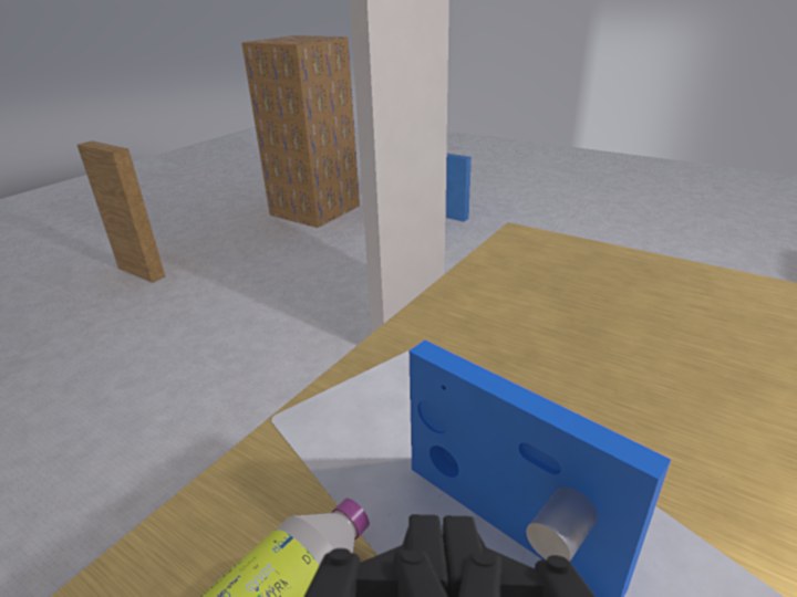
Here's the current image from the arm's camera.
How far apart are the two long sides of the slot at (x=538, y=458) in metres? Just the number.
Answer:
0.017
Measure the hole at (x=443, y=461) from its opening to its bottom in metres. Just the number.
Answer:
0.015
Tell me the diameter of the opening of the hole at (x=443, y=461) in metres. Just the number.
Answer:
0.033
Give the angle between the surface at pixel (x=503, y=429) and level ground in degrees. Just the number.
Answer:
90
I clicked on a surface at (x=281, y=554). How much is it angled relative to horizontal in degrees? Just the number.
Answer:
1
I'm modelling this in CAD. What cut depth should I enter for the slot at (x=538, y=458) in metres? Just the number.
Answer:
0.006
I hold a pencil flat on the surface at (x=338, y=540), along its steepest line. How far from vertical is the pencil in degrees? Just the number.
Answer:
39
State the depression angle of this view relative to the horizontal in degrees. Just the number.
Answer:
31
